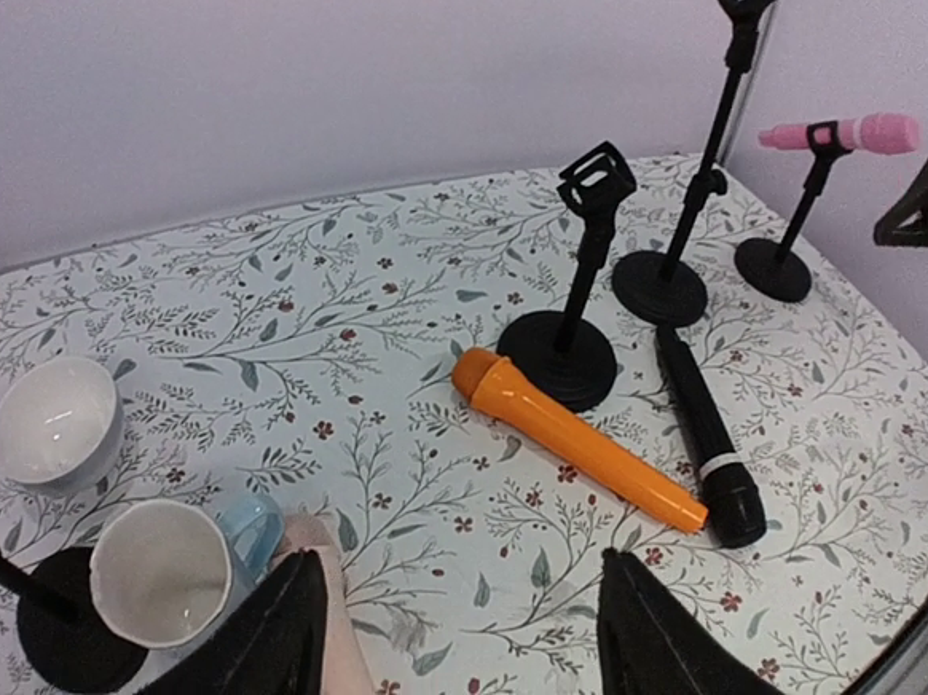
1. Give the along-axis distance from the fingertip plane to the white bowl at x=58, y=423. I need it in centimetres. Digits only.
21.6
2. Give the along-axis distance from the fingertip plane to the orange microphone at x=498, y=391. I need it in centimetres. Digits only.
28.9
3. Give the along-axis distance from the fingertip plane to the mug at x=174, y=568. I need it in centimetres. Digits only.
10.9
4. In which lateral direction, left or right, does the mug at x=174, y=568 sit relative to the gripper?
left
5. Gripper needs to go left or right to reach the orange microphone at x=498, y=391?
right
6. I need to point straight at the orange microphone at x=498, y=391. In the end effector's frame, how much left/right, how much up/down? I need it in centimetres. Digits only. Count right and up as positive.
2.9, -15.5
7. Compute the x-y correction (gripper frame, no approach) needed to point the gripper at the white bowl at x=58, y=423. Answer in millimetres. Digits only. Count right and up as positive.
-329, -153
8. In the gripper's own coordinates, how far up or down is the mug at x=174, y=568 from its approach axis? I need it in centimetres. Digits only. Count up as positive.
-16.6
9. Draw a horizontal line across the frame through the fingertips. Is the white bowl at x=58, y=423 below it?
no
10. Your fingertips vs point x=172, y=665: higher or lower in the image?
higher
